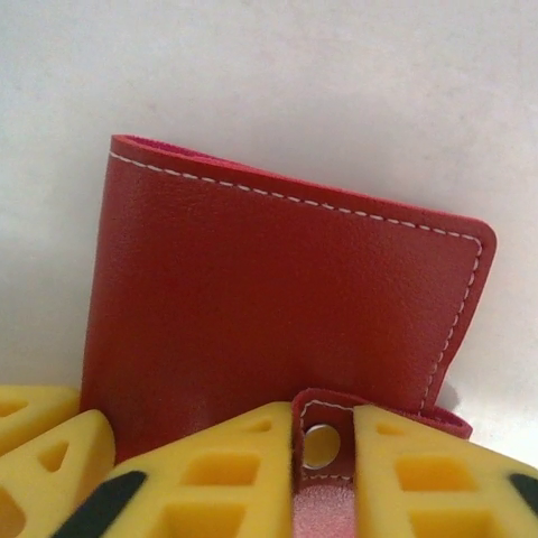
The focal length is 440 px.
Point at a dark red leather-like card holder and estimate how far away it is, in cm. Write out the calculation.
Location: (251, 286)
Edges: (93, 289), (443, 375)
Size in pixels = sqrt((443 - 93)^2 + (375 - 289)^2) = 360 px
Actual size ≈ 7.1 cm
Depth = focal length * actual size / size in pixels = 440 * 7.1 / 360 = 8.7 cm
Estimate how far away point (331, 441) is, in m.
0.086
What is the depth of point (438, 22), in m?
0.085
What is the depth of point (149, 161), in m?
0.075
